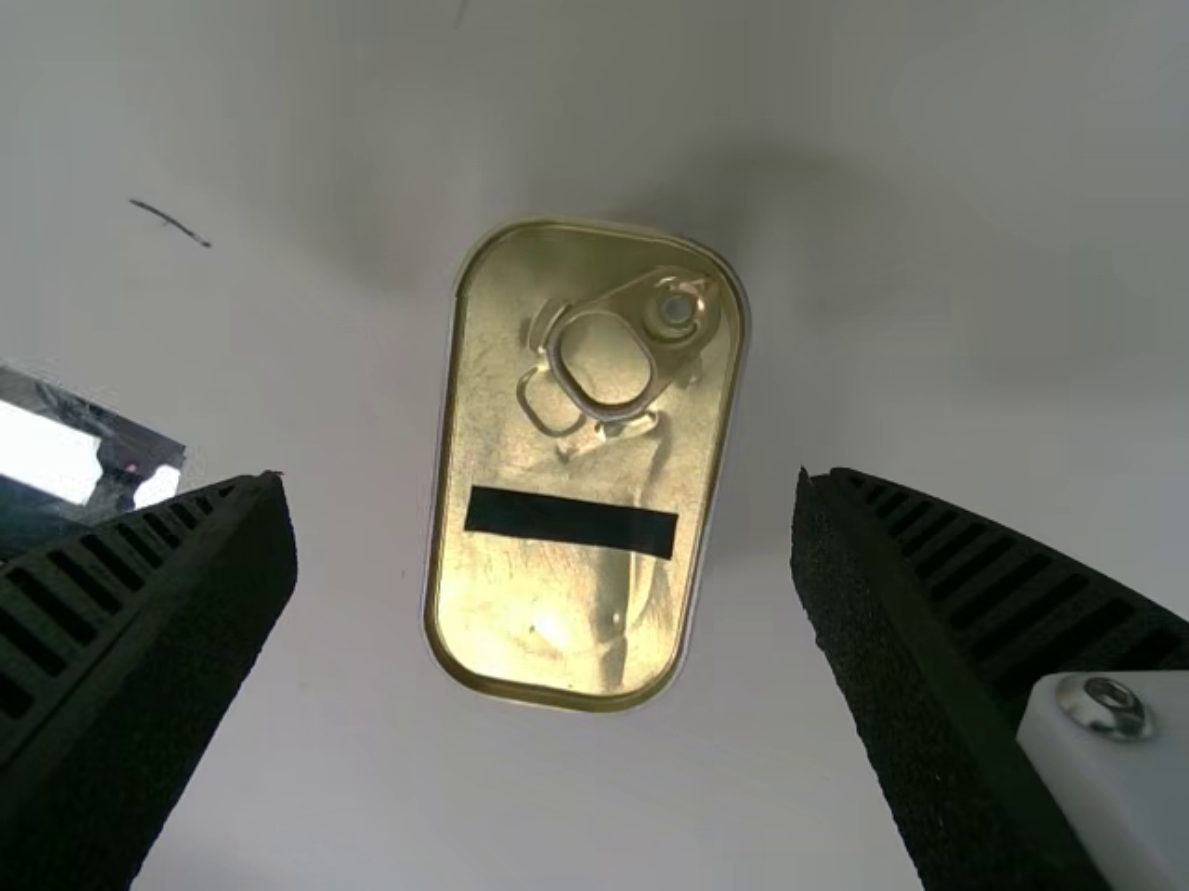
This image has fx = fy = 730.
> What does the gold tin measure lengthwise?
10.3 centimetres
> Looking at the gold tin, how wide is it?
5.9 centimetres
> Give the depth of the gold tin relative to the camera.
15.2 centimetres
